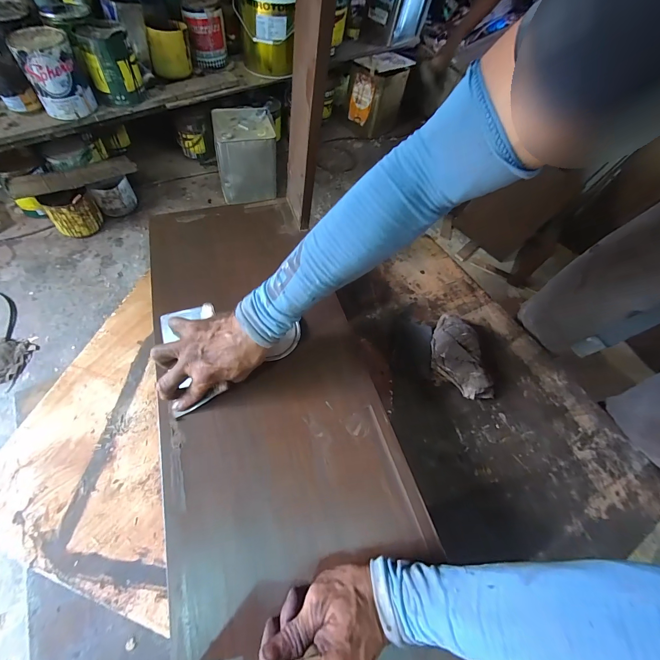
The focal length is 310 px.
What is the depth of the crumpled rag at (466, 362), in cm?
58.7
